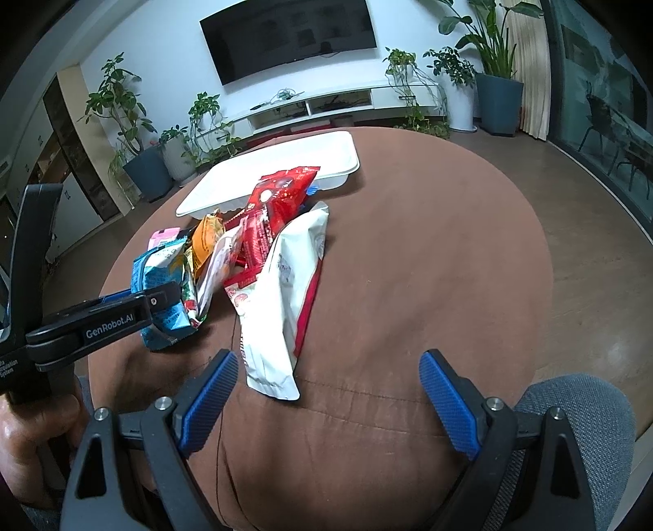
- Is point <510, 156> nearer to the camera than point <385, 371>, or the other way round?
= point <385, 371>
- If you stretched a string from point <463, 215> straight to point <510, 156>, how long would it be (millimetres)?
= 1902
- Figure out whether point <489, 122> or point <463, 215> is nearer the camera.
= point <463, 215>
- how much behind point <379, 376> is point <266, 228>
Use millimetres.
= 60
